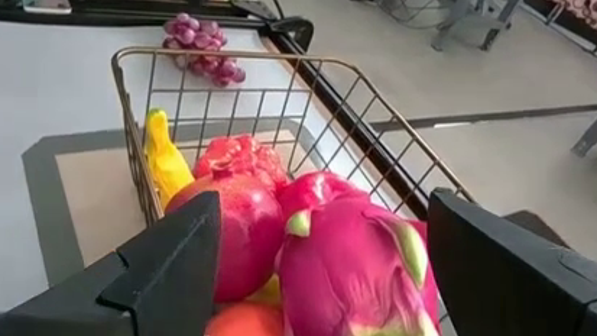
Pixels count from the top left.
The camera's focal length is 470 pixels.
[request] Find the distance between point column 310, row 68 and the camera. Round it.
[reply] approximately 63 cm
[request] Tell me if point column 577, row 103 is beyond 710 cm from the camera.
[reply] no
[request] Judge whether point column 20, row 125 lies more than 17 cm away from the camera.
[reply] yes
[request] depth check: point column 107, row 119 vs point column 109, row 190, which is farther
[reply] point column 107, row 119
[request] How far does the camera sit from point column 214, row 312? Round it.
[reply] approximately 28 cm
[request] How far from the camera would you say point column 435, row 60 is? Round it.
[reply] approximately 307 cm
